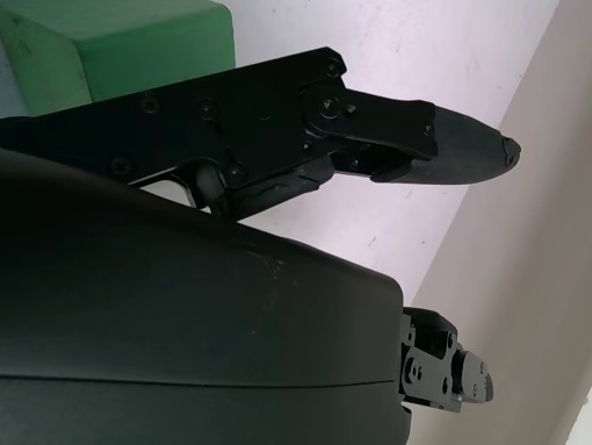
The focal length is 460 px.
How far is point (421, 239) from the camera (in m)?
0.56
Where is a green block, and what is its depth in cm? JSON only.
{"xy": [121, 33], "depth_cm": 11.8}
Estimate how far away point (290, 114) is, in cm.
8.8
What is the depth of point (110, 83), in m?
0.12
